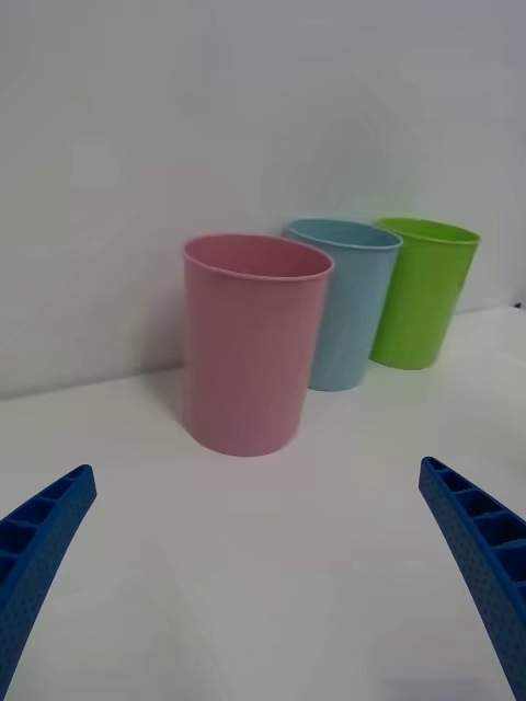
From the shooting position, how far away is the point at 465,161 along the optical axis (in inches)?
30.09

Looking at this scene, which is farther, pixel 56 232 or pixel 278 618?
pixel 56 232

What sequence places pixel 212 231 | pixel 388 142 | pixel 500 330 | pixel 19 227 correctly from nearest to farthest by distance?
1. pixel 19 227
2. pixel 212 231
3. pixel 388 142
4. pixel 500 330

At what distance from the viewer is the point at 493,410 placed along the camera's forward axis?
644 mm

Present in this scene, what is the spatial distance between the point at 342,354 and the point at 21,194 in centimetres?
44.5

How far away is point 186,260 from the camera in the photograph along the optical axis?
1.401 feet

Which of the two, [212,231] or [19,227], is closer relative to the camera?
[19,227]

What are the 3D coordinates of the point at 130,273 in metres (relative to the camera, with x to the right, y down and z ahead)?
(-0.172, -0.105, 0.569)

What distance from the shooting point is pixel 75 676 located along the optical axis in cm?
29.2

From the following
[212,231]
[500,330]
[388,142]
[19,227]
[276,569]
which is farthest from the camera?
[500,330]

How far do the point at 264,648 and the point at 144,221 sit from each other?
0.474m

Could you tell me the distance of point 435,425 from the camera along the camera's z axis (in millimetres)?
597

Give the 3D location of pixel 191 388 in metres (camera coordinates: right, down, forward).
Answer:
(-0.081, 0.041, 0.498)

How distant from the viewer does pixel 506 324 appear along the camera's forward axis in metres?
0.956

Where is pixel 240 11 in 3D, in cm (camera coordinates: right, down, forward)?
(-2.4, -39.2, 48.9)

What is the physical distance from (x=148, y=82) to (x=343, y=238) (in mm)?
347

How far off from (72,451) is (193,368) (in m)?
0.169

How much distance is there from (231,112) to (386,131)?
0.262m

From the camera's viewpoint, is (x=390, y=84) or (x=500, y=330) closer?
(x=390, y=84)

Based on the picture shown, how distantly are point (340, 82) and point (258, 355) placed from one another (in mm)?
416

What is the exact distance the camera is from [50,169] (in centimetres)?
47.2

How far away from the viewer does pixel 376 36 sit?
580mm

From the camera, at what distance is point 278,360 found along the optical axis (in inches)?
17.66
